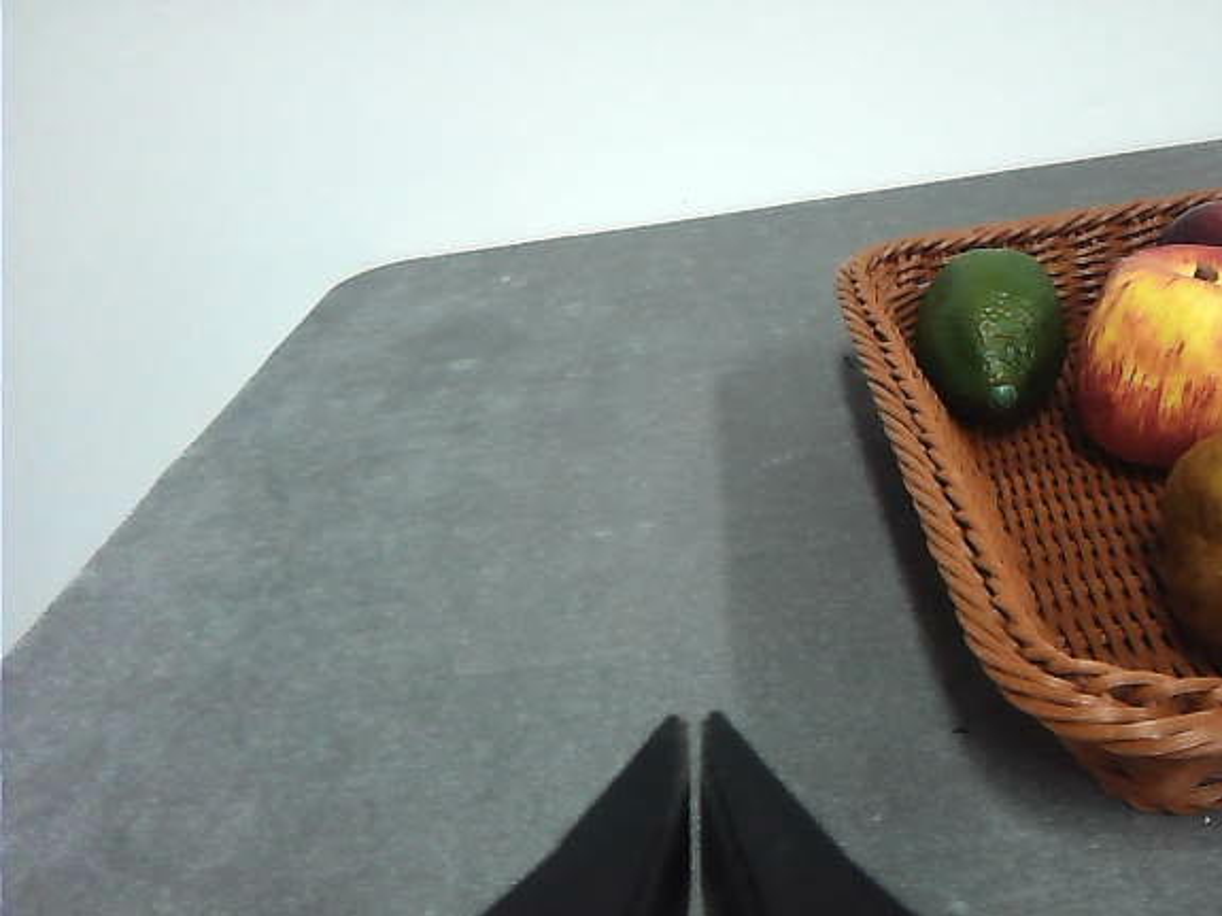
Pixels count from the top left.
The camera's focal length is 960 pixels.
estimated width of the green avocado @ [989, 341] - 0.055m
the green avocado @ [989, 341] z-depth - 0.350m
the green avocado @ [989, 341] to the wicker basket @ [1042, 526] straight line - 0.072m
